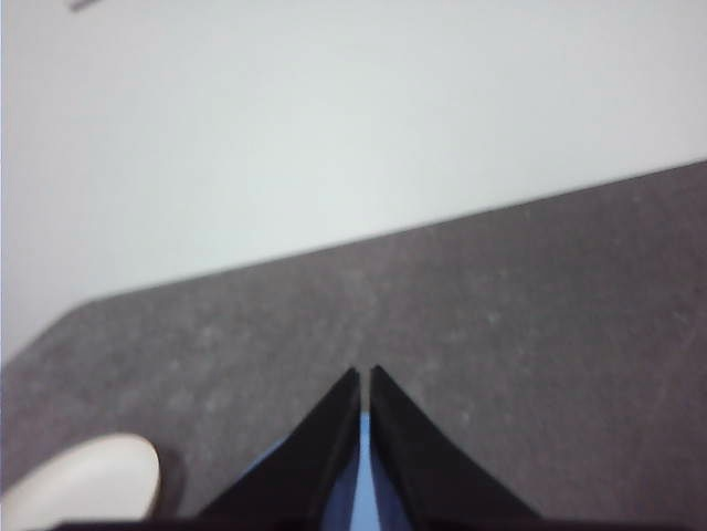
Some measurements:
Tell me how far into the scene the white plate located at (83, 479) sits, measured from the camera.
I'd say 20.3 in.
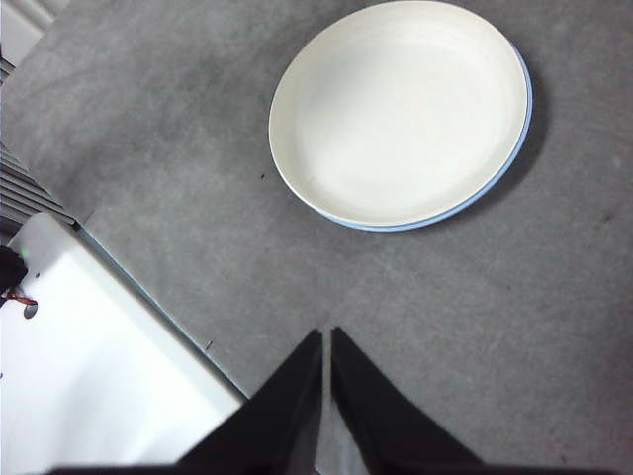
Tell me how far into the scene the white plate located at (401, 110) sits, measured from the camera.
I'd say 15.0 in.
